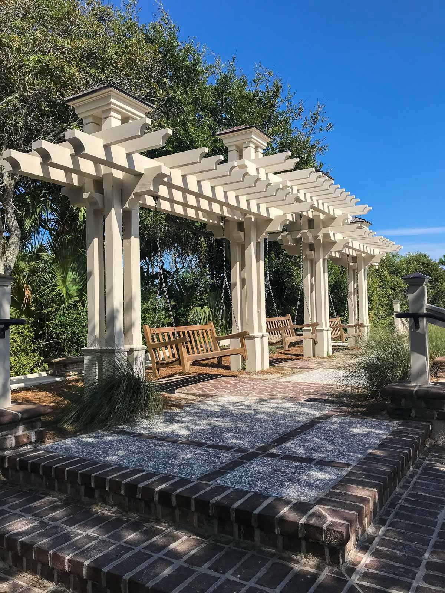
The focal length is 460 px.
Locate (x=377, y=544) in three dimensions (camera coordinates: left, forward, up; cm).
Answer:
(-80, 236, -128)

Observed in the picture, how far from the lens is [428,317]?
435 cm

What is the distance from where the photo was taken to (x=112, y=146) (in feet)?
16.9

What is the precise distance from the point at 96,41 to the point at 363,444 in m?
10.8

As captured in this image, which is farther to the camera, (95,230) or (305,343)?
(305,343)

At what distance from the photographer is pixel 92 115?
5.68 metres

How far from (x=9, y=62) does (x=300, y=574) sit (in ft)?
33.1

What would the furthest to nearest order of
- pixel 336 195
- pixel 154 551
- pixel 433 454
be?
1. pixel 336 195
2. pixel 433 454
3. pixel 154 551

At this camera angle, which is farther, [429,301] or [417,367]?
[429,301]

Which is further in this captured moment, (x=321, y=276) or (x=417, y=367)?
(x=321, y=276)

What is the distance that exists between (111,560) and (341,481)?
1385mm

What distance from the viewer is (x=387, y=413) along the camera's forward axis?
181 inches

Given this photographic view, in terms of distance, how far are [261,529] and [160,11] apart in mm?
16021

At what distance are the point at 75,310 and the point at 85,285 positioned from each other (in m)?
0.65

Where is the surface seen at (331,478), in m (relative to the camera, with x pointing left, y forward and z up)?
(-0.68, 2.86, -1.14)

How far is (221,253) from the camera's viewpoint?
15195 millimetres

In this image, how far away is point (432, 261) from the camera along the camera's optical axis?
1298 inches

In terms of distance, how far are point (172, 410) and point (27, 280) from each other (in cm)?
571

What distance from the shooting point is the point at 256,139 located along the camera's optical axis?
26.5 ft

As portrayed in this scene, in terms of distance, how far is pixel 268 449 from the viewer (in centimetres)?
359

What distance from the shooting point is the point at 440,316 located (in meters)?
4.34

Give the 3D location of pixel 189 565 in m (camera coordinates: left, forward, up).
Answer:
(0.16, 2.20, -1.30)

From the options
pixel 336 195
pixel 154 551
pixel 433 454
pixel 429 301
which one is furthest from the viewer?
pixel 429 301
